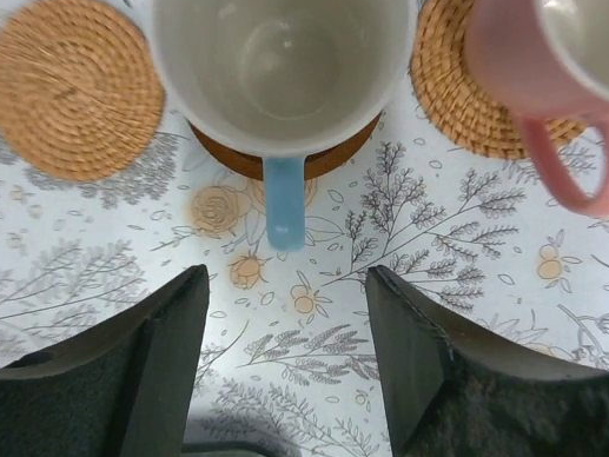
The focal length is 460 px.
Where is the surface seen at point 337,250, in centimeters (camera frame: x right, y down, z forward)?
(1.8, 1.2, 26.1)

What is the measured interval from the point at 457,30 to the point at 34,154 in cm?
23.7

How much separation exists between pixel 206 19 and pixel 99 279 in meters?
0.169

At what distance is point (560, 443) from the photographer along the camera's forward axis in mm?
52

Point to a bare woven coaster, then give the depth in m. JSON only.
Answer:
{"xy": [73, 85], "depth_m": 0.243}

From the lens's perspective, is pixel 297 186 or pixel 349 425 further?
pixel 349 425

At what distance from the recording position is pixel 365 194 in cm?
25.5

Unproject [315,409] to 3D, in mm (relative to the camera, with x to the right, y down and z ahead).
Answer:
(6, 108, 278)

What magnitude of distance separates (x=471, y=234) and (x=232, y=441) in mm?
188

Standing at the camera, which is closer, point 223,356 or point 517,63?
point 517,63

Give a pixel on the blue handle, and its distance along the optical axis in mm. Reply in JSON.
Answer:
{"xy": [285, 205], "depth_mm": 154}

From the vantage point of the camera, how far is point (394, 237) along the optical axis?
259 mm

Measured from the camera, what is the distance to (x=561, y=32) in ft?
0.780

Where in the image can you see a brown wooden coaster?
[332,158]

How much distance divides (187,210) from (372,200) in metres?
0.104

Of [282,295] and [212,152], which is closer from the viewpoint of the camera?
[212,152]

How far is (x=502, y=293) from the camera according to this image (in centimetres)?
26.3

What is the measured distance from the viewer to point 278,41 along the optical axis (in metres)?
0.233

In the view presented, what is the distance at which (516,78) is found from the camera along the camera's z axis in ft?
0.582

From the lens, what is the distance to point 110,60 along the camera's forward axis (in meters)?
0.241
